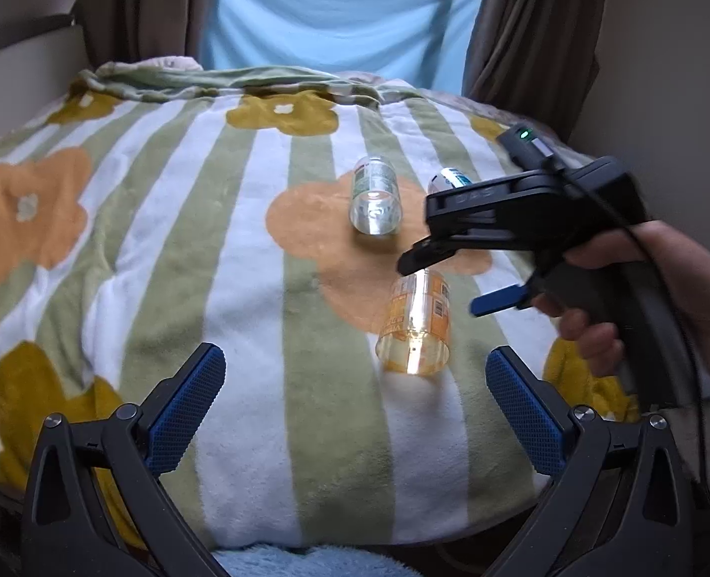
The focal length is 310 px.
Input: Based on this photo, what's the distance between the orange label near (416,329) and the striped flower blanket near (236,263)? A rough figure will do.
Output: 0.21 meters or so.
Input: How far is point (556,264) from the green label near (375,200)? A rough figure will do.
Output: 0.27 meters or so.
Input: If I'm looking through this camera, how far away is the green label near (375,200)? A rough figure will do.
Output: It's about 0.37 meters away.
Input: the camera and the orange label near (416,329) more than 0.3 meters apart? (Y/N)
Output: N
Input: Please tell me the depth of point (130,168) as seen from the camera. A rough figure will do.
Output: That's 0.39 meters.
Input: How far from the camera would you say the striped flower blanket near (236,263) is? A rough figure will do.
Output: I'd say 0.32 meters.
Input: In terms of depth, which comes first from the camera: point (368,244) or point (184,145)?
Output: Point (368,244) is closer to the camera.
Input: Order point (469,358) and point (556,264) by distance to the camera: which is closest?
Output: The closer one is point (556,264).
